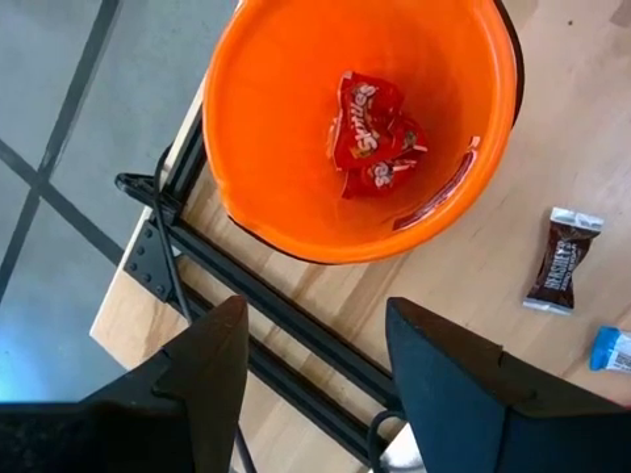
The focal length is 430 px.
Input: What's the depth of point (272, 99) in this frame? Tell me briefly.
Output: Around 29.0 centimetres.
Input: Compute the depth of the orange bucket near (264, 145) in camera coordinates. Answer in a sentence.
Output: It's roughly 28.8 centimetres from the lens.
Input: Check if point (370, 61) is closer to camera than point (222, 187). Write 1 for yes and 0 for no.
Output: 0
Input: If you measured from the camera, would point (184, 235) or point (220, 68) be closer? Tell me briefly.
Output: Closer: point (220, 68)
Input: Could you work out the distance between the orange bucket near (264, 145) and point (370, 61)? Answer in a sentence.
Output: That's roughly 10.7 centimetres.
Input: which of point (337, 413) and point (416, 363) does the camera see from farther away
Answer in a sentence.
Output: Point (337, 413) is the more distant one.
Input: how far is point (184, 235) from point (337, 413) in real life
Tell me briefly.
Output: Estimated: 21.2 centimetres.
